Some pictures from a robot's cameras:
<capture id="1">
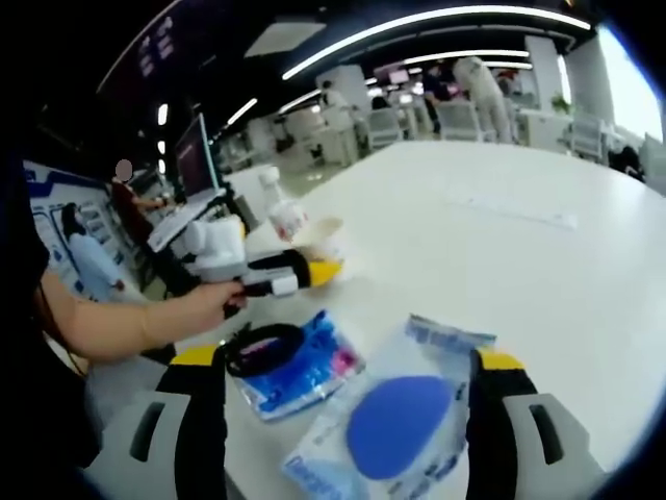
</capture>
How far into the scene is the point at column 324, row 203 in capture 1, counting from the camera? 23.6 in.
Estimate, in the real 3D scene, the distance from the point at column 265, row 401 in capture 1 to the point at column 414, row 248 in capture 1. 11.9 in.
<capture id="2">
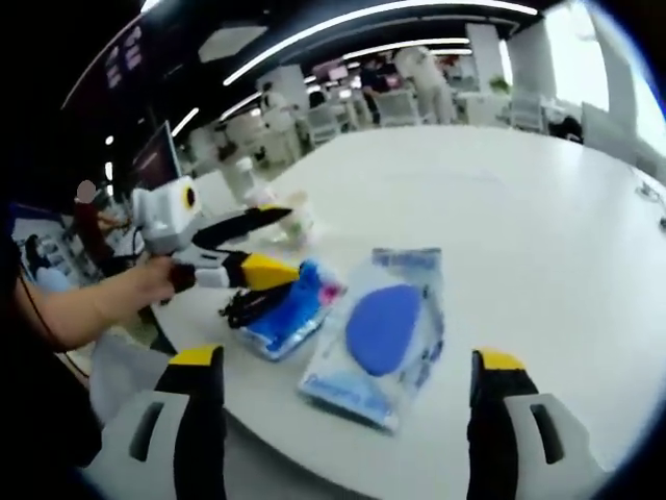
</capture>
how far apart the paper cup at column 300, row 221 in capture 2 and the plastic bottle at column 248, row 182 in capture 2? 5.0 in.
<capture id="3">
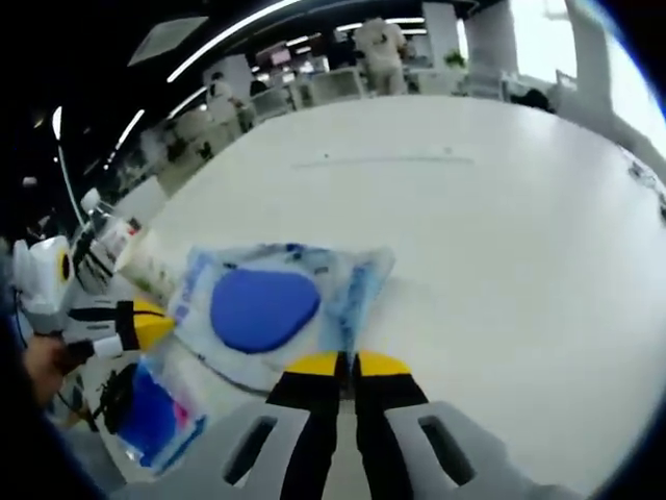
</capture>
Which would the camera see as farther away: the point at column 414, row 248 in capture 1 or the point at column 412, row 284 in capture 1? The point at column 414, row 248 in capture 1.
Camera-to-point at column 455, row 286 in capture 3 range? 5.9 in.
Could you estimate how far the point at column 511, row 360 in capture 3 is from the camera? 4.0 in.
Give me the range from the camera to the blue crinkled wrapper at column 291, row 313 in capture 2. 10.9 in.
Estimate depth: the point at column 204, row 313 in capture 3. 6.9 in.
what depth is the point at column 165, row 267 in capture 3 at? 7.6 in.
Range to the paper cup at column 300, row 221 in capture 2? 14.2 in.
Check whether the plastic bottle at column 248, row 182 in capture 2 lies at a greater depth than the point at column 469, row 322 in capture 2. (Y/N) Y.
